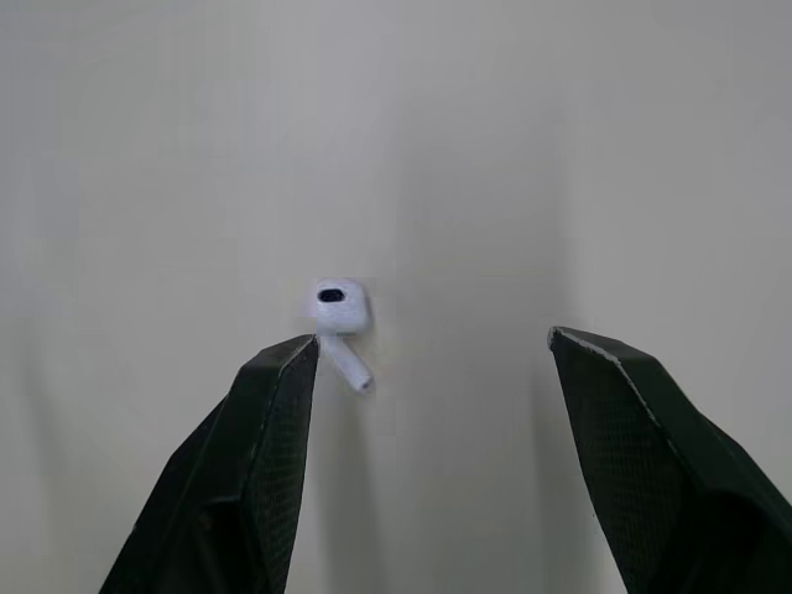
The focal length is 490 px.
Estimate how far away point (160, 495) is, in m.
0.061
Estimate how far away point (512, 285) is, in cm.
13.3
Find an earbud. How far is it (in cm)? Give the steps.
Pixel: (339, 308)
Opposite edges: (339, 278), (343, 376)
Size in the image = sqrt((343 - 339)^2 + (376 - 278)^2) = 98 px
Actual size ≈ 2.7 cm
Depth = focal length * actual size / size in the image = 490 * 2.7 / 98 = 13.5 cm
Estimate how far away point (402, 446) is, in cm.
13.6
